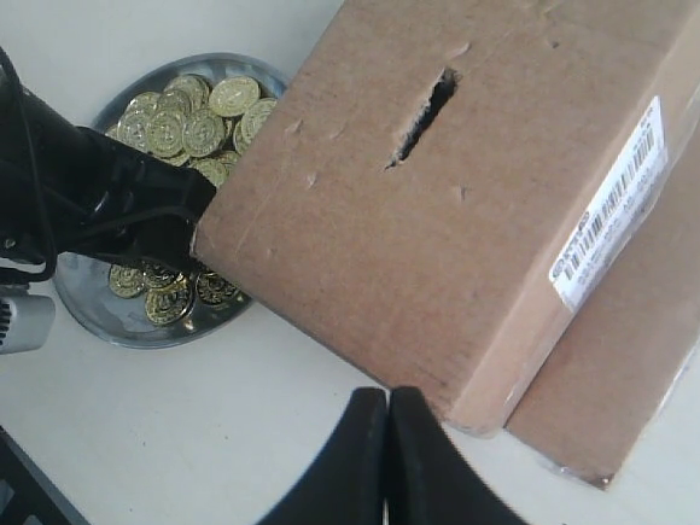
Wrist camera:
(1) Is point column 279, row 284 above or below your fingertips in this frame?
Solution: In the frame, point column 279, row 284 is above the fingertips.
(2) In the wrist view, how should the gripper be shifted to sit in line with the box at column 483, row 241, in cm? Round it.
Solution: Roughly 4 cm to the right and 1 cm up.
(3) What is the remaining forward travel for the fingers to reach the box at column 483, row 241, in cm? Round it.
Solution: 9 cm more.
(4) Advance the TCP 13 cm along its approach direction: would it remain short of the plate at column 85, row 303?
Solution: Yes.
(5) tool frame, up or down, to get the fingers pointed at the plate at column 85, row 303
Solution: In the end effector's frame, pointing straight at the plate at column 85, row 303 requires the gripper to move down.
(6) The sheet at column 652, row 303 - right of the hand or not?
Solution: Yes.
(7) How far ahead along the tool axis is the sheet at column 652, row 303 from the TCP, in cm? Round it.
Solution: That'd be 15 cm.
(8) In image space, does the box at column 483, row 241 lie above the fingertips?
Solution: Yes.
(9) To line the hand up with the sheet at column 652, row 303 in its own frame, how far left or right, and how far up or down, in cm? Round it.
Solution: The in-plane displacement from the gripper axis to the sheet at column 652, row 303 amounts to 13 cm to the right and 4 cm down.
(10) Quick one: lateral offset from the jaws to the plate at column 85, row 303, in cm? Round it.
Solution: Should be 19 cm to the left.
